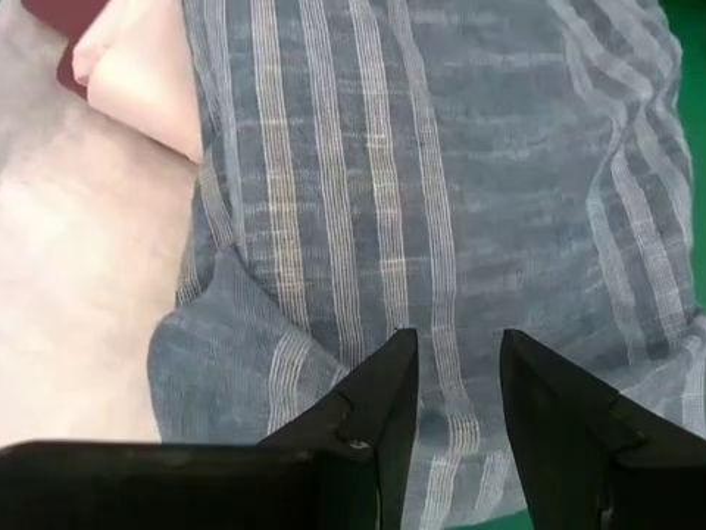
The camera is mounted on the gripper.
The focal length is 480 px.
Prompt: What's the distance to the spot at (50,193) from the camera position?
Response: around 0.200 metres

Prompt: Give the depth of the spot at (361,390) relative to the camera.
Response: around 0.074 metres

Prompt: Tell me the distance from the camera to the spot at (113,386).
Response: around 0.192 metres

